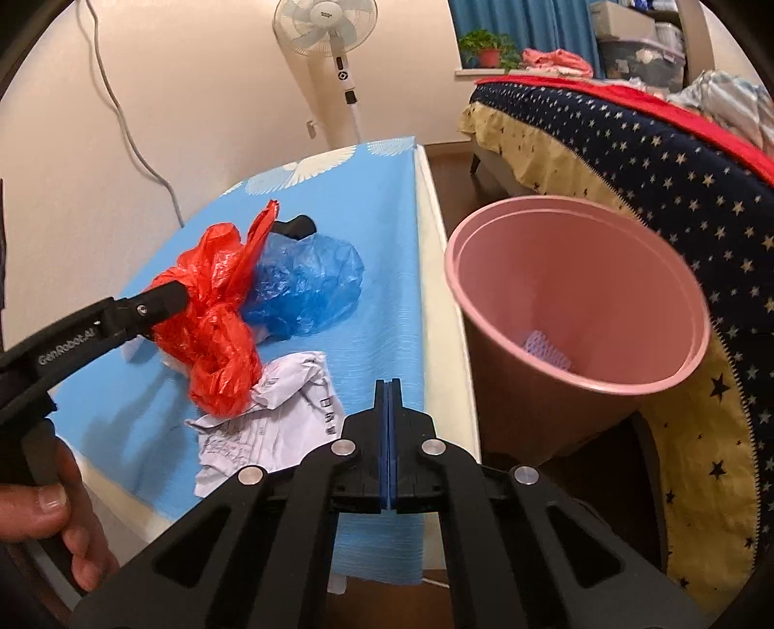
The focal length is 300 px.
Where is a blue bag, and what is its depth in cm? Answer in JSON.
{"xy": [307, 282], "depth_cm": 18.2}
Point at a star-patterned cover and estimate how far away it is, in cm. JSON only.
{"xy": [562, 141], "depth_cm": 34.2}
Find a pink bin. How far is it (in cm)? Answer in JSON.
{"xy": [576, 271], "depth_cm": 31.2}
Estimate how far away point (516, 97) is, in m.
0.473
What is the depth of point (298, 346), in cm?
19.1
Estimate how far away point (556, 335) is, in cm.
38.2
